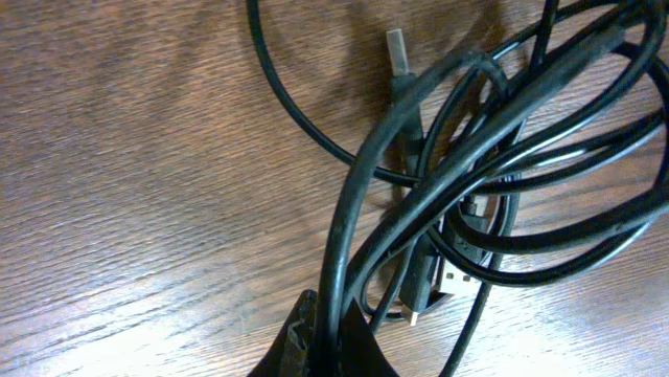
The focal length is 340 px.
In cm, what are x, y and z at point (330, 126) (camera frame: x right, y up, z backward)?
(-0.1, 2.1, -11.4)

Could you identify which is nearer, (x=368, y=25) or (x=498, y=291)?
(x=368, y=25)

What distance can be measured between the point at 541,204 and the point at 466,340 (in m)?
0.066

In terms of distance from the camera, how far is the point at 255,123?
0.110 meters

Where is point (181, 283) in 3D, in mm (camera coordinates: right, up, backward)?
(-56, -34, -124)

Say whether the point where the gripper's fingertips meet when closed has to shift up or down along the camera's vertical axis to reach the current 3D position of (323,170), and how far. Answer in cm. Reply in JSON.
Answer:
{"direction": "up", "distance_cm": 4.0}

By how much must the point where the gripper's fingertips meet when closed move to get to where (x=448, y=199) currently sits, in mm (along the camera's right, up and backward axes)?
(33, 31, -1)

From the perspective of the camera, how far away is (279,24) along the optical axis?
103 mm

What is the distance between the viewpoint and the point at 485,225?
0.408ft

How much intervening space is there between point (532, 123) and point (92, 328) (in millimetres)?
179

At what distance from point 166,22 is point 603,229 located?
131mm

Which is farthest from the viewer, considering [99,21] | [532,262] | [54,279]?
[532,262]

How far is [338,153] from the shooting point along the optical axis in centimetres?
11.4

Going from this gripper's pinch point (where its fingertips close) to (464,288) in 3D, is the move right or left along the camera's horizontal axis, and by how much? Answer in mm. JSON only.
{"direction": "right", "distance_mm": 51}

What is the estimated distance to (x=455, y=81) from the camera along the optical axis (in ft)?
0.379

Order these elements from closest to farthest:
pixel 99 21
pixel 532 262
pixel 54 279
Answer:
1. pixel 99 21
2. pixel 54 279
3. pixel 532 262

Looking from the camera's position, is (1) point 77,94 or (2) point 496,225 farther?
(2) point 496,225

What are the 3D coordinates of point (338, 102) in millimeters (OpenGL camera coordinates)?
(1, 29, -112)

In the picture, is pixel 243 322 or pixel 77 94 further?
pixel 243 322

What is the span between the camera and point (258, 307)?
13.1cm

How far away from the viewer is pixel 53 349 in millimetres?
124

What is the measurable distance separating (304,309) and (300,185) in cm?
4.9

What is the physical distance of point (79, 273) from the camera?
11.7cm

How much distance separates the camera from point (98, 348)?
12.7cm

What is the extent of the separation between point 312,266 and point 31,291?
0.098m

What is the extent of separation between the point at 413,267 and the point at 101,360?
124 millimetres

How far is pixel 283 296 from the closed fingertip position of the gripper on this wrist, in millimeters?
41
